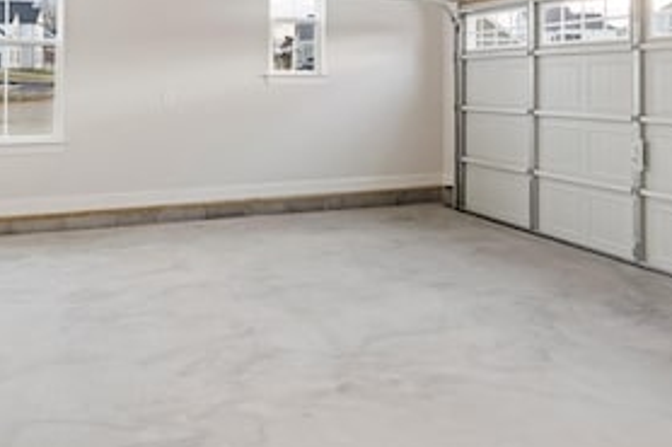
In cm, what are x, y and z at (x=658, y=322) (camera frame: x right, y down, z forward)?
(174, 52, 389)

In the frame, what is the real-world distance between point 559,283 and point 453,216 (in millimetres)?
2492

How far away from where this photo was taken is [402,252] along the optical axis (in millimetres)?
5569

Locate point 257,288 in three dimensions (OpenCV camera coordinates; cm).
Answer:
(-47, 38, 467)

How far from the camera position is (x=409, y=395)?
3.08 meters

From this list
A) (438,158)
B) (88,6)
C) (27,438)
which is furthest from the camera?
(438,158)

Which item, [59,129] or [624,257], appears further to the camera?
[59,129]

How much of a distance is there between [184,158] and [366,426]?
4513 mm

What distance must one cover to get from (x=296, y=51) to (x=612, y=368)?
15.7 ft

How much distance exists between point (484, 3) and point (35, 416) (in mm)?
5301

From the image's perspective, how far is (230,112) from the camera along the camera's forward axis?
22.7ft

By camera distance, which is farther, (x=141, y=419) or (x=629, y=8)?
(x=629, y=8)

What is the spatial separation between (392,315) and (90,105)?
12.3ft

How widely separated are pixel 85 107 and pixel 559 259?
4.17 metres

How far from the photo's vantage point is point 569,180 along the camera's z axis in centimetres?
578

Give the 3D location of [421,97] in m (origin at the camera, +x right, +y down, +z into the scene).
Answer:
(0.92, -1.34, 7.58)

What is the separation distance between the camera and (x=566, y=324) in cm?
388

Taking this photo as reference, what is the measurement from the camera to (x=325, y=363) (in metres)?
3.45

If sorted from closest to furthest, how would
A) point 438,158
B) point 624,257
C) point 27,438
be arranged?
point 27,438 < point 624,257 < point 438,158

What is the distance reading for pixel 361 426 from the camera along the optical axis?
2.82 meters

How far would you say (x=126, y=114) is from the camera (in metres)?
6.61

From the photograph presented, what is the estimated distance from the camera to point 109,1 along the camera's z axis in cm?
640

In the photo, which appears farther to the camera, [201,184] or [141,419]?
[201,184]
